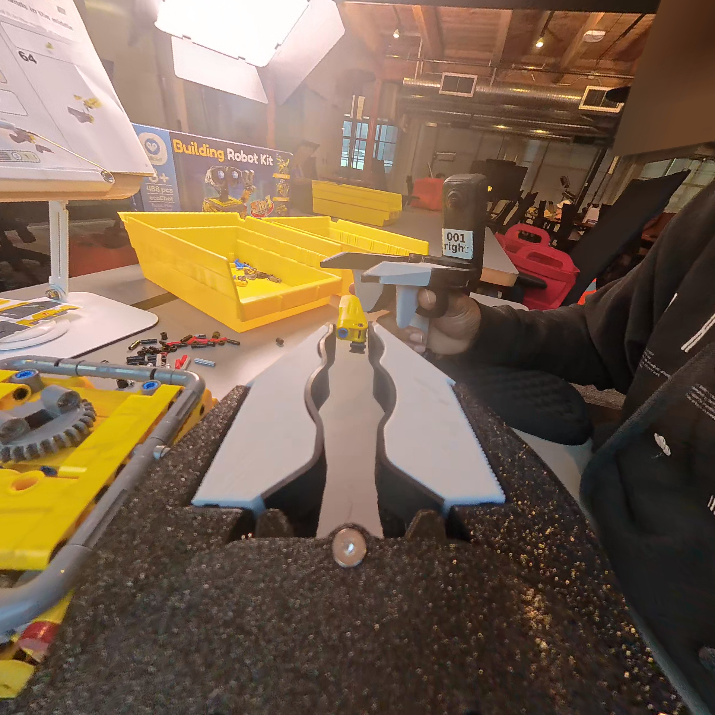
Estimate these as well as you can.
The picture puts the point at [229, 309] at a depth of 38.9 centimetres.
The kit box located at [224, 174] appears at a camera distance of 59.3 centimetres.
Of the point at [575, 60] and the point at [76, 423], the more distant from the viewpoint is the point at [575, 60].
